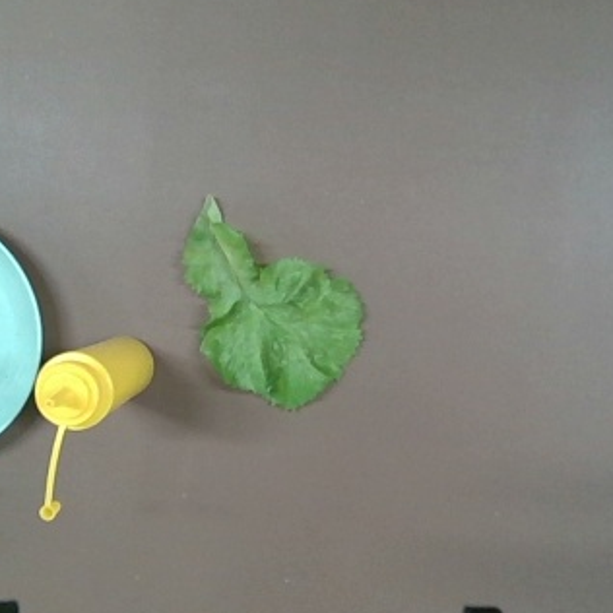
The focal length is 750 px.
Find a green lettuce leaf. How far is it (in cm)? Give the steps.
Position in the image: (282, 332)
Endpoints: (184, 269), (344, 366)
Size in pixels = √((344 − 184)² + (366 − 269)²) = 187 px
Physical size ≈ 14.3 cm
Distance from the camera = focal length × physical size / size in pixels = 750 × 14.3 / 187 = 57.4 cm
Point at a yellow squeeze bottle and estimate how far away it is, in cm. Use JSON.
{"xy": [92, 381], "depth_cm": 44.1}
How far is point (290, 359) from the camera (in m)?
0.576
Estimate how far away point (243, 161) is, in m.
0.570
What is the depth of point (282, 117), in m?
0.565
